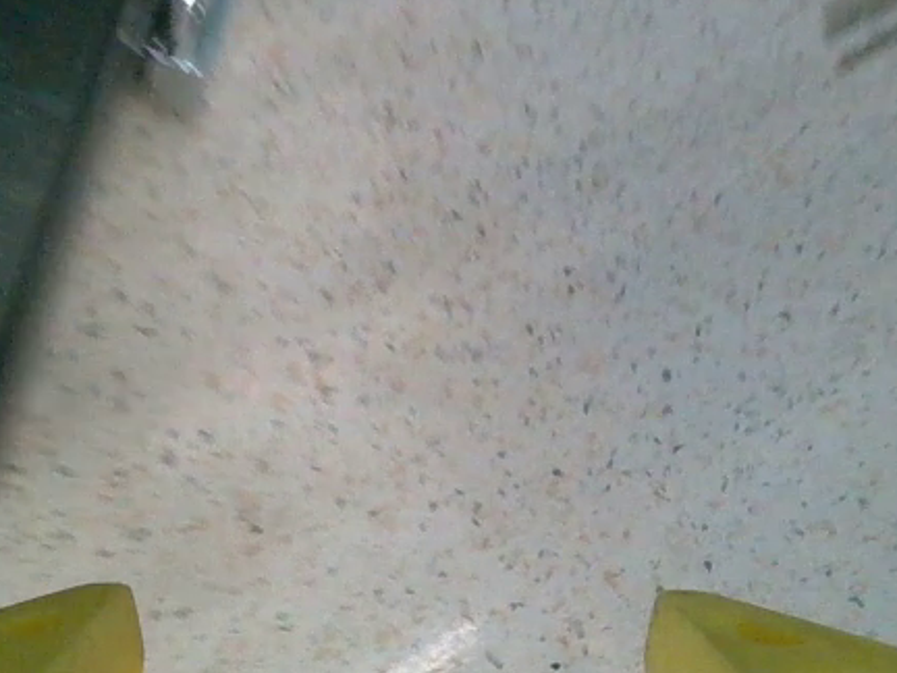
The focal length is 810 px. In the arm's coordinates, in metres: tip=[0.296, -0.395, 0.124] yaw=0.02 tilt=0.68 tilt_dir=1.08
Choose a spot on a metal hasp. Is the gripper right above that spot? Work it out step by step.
Metal hasp: at (175, 19)
Going straight down, the gripper lands at: (225, 524)
Gap right in the picture ≈ -0.017 m
Gap up in the picture ≈ 0.122 m
Picture right, in the arm's axes = (cos(yaw), sin(yaw)) = (cos(0.02), sin(0.02)) = (1.000, 0.020)
Picture up, in the arm's axes = (-sin(yaw), cos(yaw)) = (-0.020, 1.000)
Move = gap right × picture right + gap up × picture up = -0.017 × (1.000, 0.020) + 0.122 × (-0.020, 1.000) = (-0.019, 0.122) m
New position = tip + move = (0.296, -0.395) + (-0.019, 0.122) = (0.277, -0.273) m
Distance to move = √((-0.019)² + 0.122²) = 0.123 m
Lined up (within 0.02 m)? 0.123 ≥ 0.02, so no
